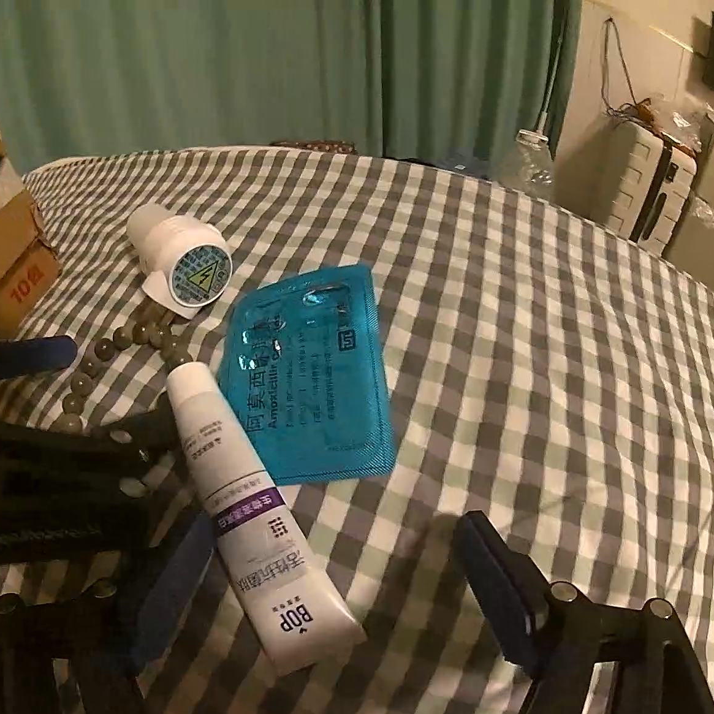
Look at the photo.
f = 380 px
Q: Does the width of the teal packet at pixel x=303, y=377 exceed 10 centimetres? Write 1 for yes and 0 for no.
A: 0
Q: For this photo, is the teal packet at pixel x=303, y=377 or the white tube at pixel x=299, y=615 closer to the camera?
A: The white tube, I think.
